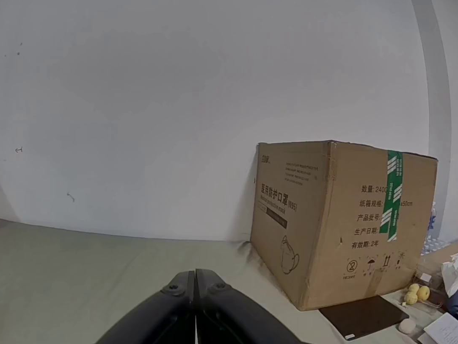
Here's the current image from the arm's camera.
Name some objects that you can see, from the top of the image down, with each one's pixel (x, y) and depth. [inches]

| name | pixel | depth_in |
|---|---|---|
| large cardboard box | [334, 223] | 22.4 |
| dark brown flat board | [358, 318] | 20.0 |

